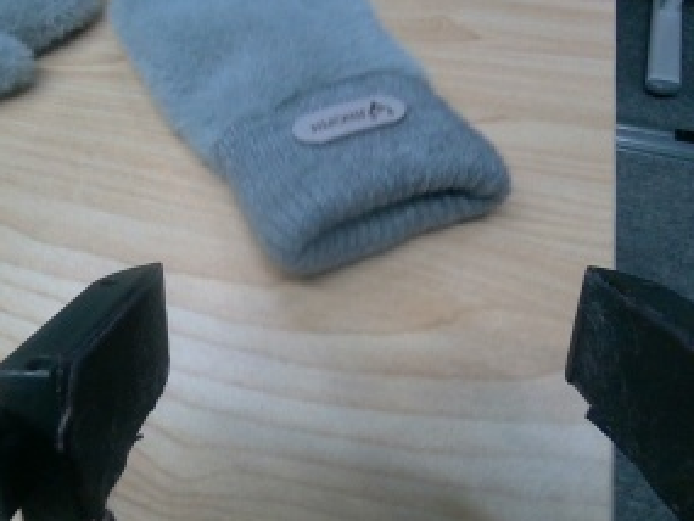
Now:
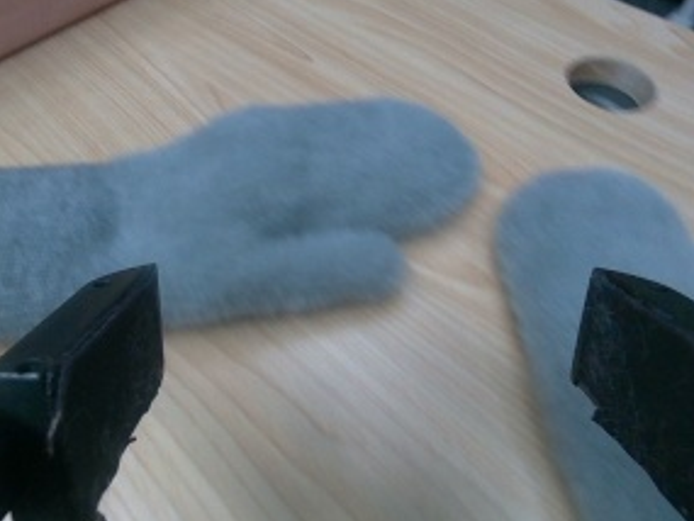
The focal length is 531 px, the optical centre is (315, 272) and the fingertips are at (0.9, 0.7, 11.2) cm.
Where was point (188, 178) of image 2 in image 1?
out of view
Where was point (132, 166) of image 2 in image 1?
out of view
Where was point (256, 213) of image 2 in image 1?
out of view
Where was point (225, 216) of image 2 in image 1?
out of view
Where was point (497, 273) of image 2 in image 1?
[123, 50]
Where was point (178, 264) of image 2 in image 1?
out of view
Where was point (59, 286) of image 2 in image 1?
out of view
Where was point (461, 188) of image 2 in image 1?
out of view
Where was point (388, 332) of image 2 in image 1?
[32, 109]
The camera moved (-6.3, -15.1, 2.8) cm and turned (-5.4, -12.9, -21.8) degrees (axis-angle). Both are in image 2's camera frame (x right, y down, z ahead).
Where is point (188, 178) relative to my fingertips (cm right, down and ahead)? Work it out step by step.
Same point in image 1: out of view, so can't triangulate
Estimated depth ≈ 22.5 cm
Right of the camera = (x - centre x) * depth / focal length = (188 - 315) * 22.5 / 531 = -5.4 cm
Down from the camera = (y - centre y) * depth / focal length = (178 - 272) * 22.5 / 531 = -4.0 cm
Offset = (right, down, depth) - fingertips = (-5.4, -4.0, 22.5) - (0.9, 0.7, 11.2) = (-6.3, -4.7, 11.3) cm
Between the fingers? no
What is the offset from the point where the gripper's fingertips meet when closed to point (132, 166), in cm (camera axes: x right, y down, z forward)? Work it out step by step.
Same point in image 1: out of view, so can't triangulate
Estimated depth ≈ 23.0 cm
Right of the camera = (x - centre x) * depth / focal length = (132 - 315) * 23.0 / 531 = -7.9 cm
Down from the camera = (y - centre y) * depth / focal length = (166 - 272) * 23.0 / 531 = -4.6 cm
Offset = (right, down, depth) - fingertips = (-7.9, -4.6, 23.0) - (0.9, 0.7, 11.2) = (-8.8, -5.3, 11.8) cm
Between the fingers? no
